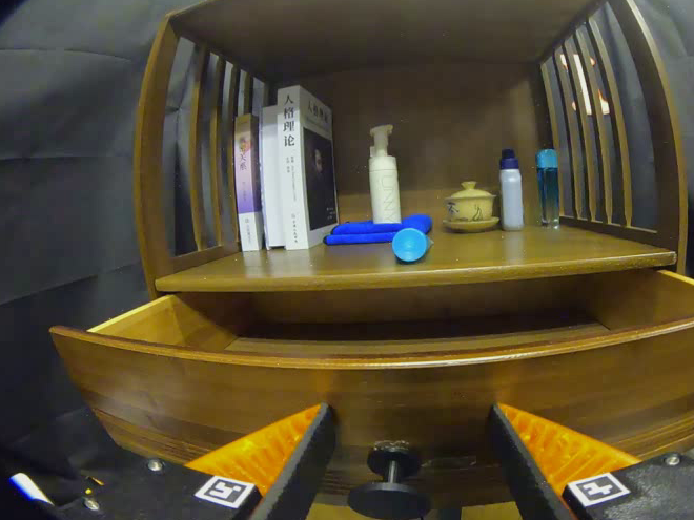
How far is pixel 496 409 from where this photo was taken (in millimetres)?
118

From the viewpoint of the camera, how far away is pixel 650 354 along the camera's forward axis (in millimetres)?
103

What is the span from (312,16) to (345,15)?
0.147 feet

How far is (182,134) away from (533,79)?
102.2 cm

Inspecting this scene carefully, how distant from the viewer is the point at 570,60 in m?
0.34

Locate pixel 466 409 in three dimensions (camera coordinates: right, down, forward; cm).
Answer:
(4.7, 7.2, 12.5)

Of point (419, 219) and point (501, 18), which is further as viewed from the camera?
point (419, 219)

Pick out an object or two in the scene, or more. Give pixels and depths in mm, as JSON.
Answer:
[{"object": "wooden cabinet", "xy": [411, 7], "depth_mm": 334}, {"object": "small blue cup", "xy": [409, 245], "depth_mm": 293}, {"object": "countertop", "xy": [485, 266], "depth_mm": 262}, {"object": "white pump bottle", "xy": [383, 177], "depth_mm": 504}, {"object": "lidded tea bowl", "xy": [470, 207], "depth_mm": 470}, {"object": "slim blue bottle", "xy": [548, 186], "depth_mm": 466}]

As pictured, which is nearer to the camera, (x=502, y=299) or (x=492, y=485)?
(x=492, y=485)

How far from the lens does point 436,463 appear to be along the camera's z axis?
134 mm

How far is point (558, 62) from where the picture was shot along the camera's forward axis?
0.39m

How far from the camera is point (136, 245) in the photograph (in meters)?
0.87

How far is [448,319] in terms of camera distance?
1.461ft

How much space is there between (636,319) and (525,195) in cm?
36.6

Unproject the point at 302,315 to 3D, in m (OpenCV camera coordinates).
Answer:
(-0.067, 0.092, 0.496)

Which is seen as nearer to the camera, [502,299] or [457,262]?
[457,262]

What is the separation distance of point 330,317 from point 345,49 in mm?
498

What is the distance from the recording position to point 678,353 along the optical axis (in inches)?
3.91
